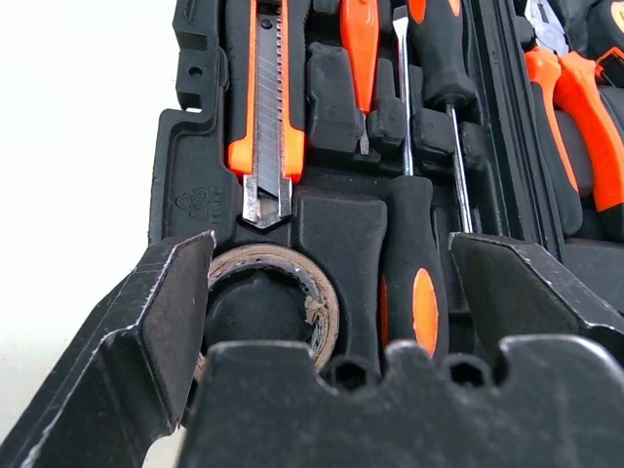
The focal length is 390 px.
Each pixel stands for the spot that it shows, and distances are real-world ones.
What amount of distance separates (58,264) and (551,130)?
213 millimetres

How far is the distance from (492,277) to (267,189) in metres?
0.083

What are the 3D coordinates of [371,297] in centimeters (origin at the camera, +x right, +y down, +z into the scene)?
(2.2, 2.3, 13.2)

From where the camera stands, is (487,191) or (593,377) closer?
(593,377)

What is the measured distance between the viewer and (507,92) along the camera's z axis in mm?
180

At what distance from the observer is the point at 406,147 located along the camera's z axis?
0.533 ft

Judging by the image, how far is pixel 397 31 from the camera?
0.184m

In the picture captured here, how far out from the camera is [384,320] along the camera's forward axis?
0.136m

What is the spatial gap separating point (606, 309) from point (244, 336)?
0.309 feet

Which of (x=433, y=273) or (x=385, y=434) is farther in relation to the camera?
(x=433, y=273)

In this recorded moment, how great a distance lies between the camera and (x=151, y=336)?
0.203 ft

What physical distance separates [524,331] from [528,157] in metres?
0.122

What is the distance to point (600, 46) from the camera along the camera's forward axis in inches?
8.43

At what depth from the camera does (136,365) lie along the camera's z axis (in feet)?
0.198

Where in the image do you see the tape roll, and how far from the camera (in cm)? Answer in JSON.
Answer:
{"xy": [269, 313], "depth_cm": 12.7}

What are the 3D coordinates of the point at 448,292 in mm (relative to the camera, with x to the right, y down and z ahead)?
(54, 24, 149)

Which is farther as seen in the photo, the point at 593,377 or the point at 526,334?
the point at 526,334

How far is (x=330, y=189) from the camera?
159 millimetres
